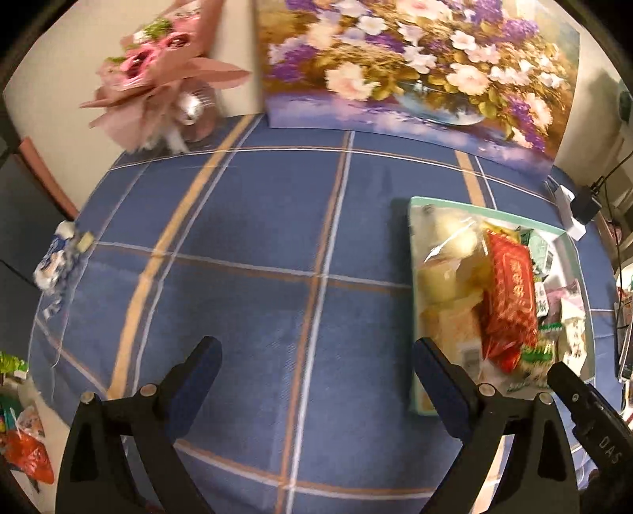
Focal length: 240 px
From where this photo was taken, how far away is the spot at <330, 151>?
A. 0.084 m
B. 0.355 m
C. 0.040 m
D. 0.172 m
B.
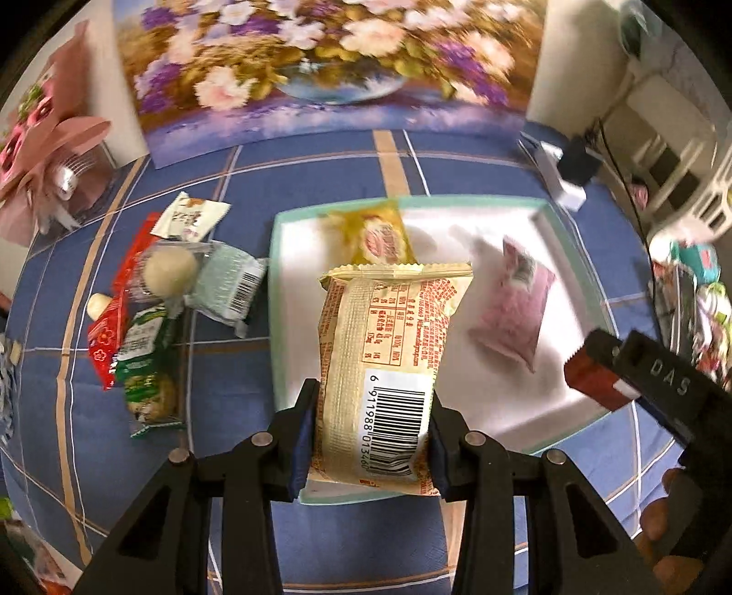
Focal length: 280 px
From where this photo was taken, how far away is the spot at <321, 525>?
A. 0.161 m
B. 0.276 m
A.
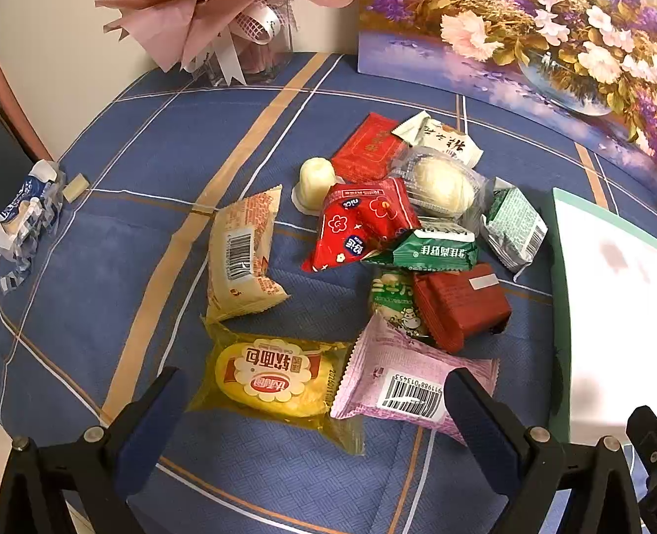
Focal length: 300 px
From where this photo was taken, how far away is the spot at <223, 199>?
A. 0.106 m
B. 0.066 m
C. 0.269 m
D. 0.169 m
C.
